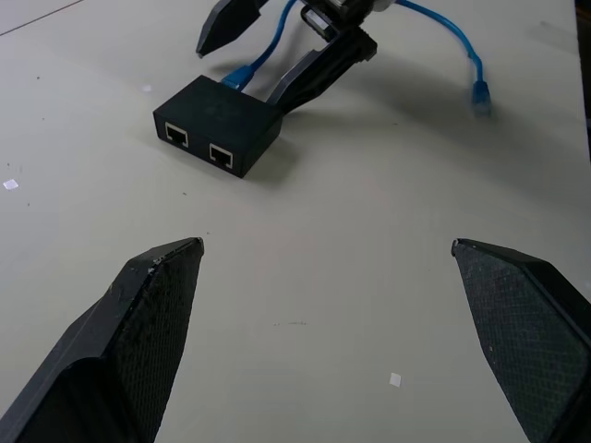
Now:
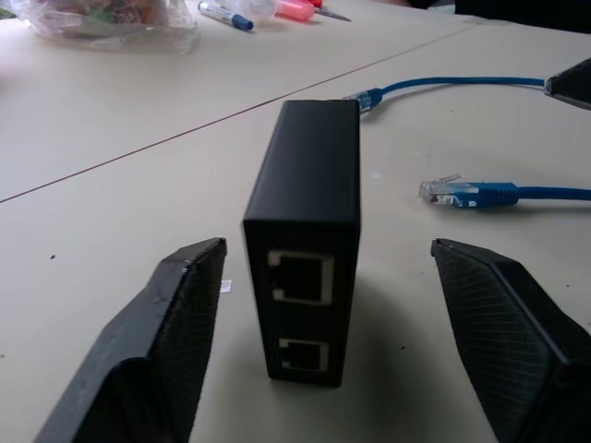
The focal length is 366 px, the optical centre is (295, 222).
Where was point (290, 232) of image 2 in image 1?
moved
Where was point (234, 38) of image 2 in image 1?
out of view
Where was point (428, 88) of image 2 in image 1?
out of view
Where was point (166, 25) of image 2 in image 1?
out of view
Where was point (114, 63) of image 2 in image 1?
out of view
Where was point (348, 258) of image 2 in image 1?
moved
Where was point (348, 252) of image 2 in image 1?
moved
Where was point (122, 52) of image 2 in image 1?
out of view
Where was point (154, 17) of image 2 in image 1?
out of view
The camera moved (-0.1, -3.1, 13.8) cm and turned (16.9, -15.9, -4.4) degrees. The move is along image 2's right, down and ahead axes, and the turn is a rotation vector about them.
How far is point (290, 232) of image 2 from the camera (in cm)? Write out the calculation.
In image 1: it moved, so can't triangulate
Depth by eye ≈ 6.8 cm
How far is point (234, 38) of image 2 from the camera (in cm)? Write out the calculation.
In image 1: out of view, so can't triangulate
Depth by eye ≈ 40.6 cm
